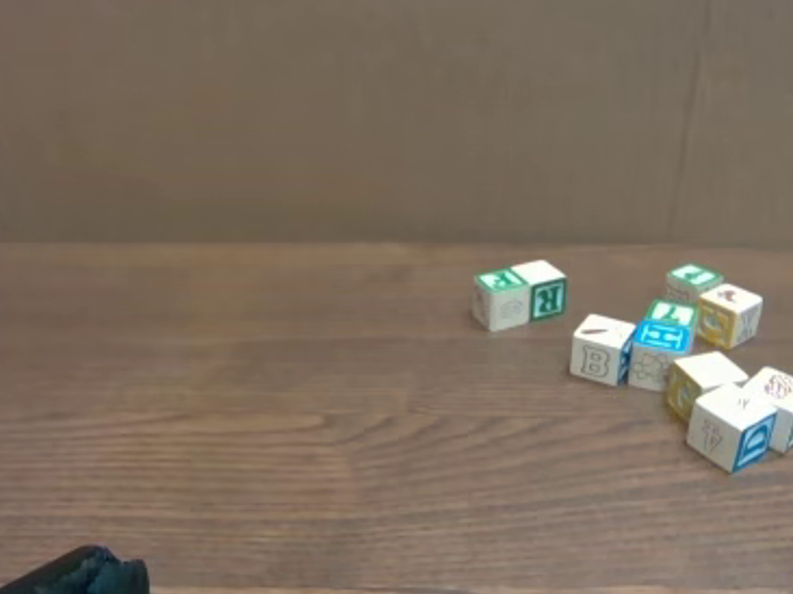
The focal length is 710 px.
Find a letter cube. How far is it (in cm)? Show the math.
Position in the image: (735, 415)
Opposite edges: (693, 408), (768, 446)
Apparent span = √((768 - 693)² + (446 - 408)²) = 84 px
True span ≈ 4.2 cm
Depth = focal length · true span / apparent span = 710 · 4.2 / 84 = 35.5 cm
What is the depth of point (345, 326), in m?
0.487
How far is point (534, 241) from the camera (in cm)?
62.5
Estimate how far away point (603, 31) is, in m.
0.537
